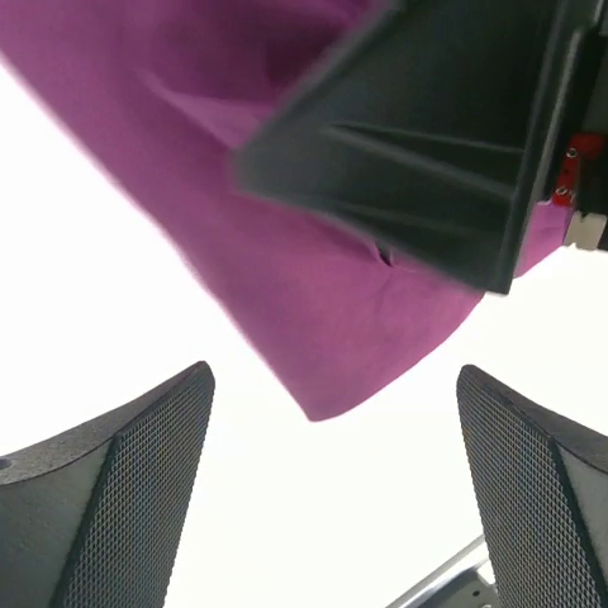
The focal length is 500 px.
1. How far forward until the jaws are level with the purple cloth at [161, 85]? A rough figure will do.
13 cm
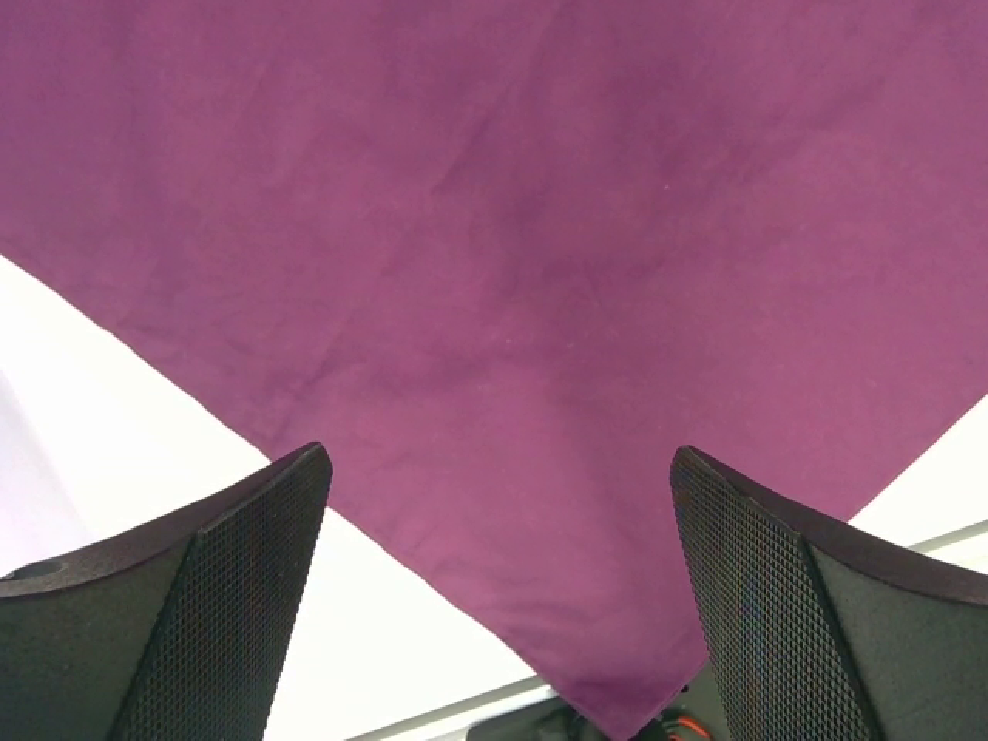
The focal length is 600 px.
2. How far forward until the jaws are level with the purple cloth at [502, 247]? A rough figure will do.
19 cm
